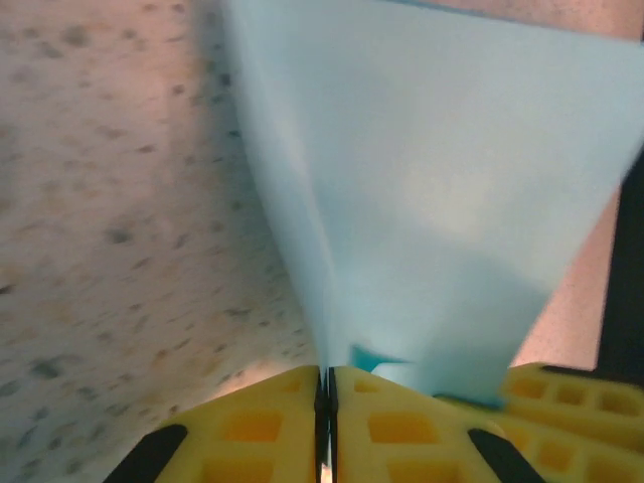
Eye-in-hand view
**Please check if the fingers are aligned to the light-blue paper seen at 439,153 within 0.024 m. Reply YES or NO.**
NO

**What is the depth gap between the gripper fingertips and the light-blue paper seen at 439,153, along the approach direction only?**
Along the gripper's pointing direction, the light-blue paper seen at 439,153 lies ahead of the fingertips by 0.060 m.

